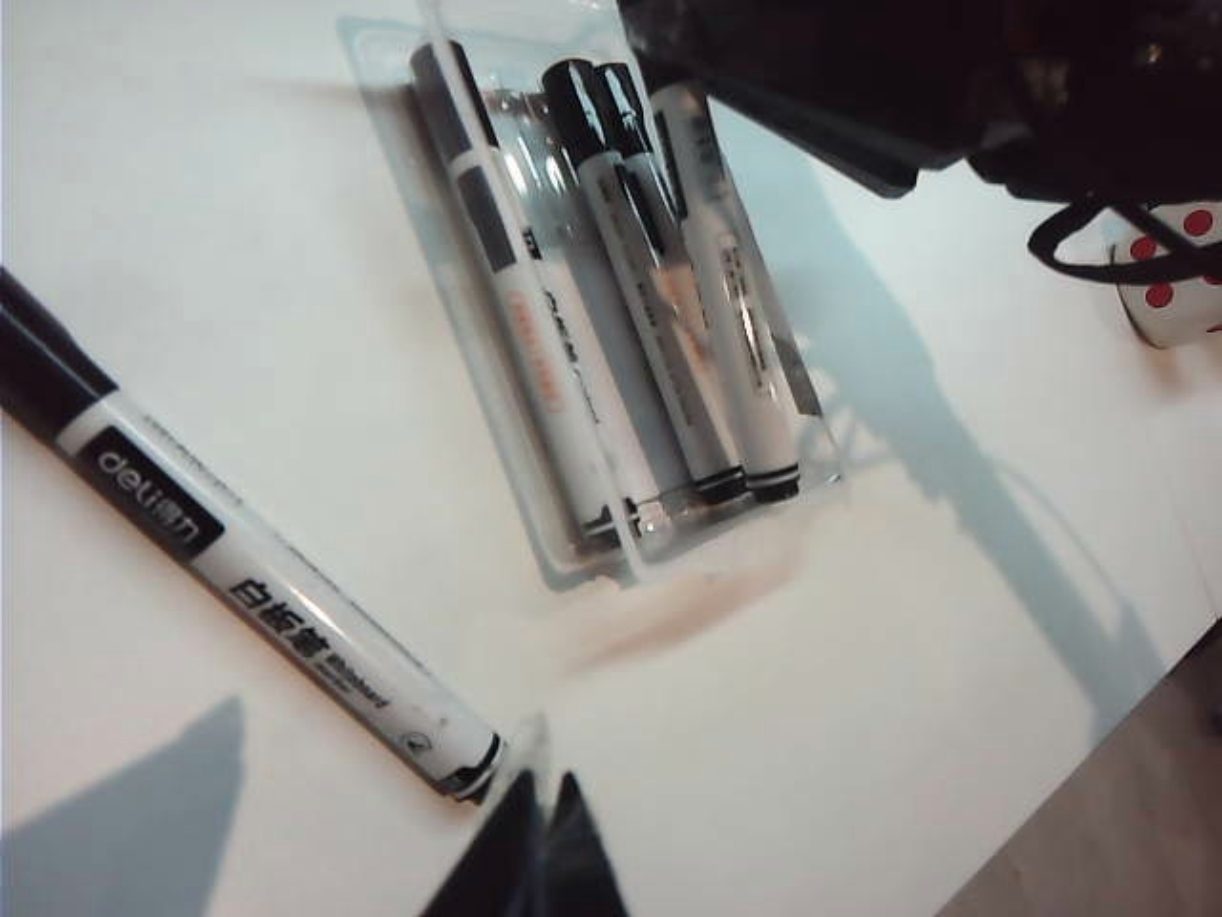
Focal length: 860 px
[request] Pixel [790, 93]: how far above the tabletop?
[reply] It's 3.3 inches up.
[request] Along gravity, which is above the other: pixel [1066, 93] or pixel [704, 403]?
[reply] It's pixel [1066, 93].
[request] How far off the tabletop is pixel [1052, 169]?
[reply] It's 4.7 inches up.
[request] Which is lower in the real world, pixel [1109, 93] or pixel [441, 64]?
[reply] Pixel [441, 64] is lower.
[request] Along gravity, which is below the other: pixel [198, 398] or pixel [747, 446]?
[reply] Pixel [198, 398] is lower.
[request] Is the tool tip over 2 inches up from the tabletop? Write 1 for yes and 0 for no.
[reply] 1.
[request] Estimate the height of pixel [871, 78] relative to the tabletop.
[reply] Its height is 3.9 inches.
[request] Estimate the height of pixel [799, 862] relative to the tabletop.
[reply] Its height is 0.0 inches.
